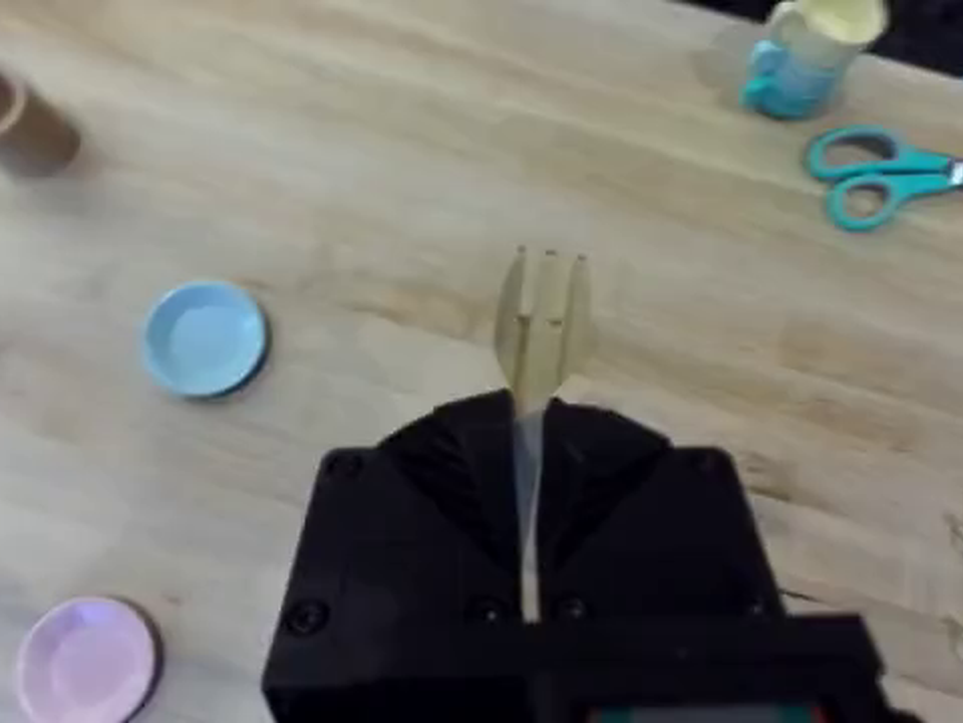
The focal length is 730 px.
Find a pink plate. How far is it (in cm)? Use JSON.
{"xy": [87, 651], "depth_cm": 44.6}
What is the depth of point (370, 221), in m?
0.52
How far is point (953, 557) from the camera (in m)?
0.50
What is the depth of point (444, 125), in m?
0.55
